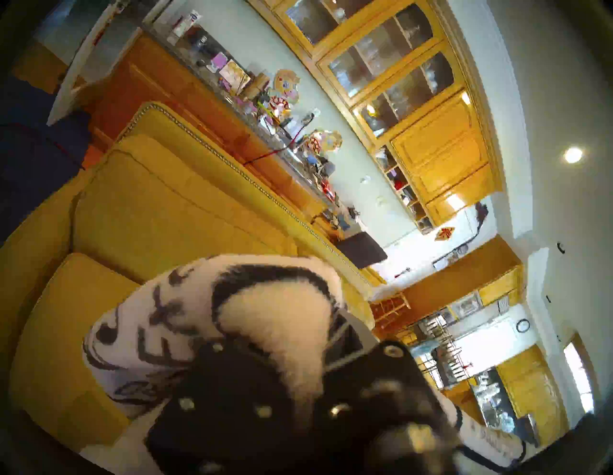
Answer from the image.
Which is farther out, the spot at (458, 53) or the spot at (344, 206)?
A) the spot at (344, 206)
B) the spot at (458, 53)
A
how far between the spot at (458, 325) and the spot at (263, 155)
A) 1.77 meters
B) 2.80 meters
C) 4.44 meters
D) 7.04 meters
C
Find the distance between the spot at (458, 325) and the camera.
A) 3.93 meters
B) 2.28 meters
A
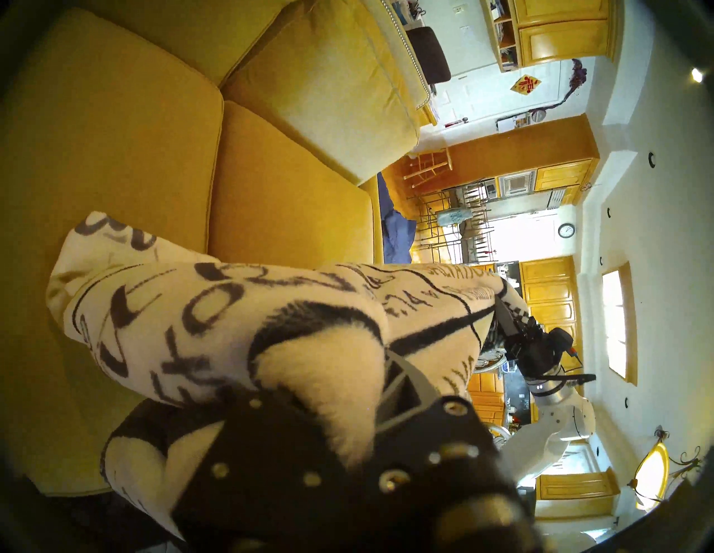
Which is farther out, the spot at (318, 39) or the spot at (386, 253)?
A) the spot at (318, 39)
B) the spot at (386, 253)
B
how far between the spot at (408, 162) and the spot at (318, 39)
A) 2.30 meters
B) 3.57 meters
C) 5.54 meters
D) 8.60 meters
B
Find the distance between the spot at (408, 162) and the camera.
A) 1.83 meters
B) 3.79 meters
B
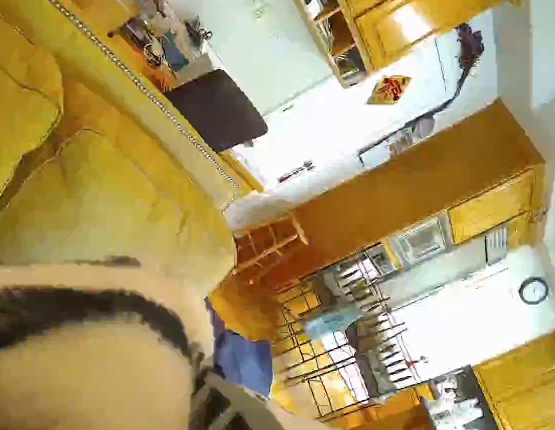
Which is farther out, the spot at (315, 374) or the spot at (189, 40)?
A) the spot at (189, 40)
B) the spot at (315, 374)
B
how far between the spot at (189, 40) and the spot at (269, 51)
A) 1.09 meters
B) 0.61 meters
B
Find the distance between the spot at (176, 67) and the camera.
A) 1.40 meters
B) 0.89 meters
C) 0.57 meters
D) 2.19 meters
D
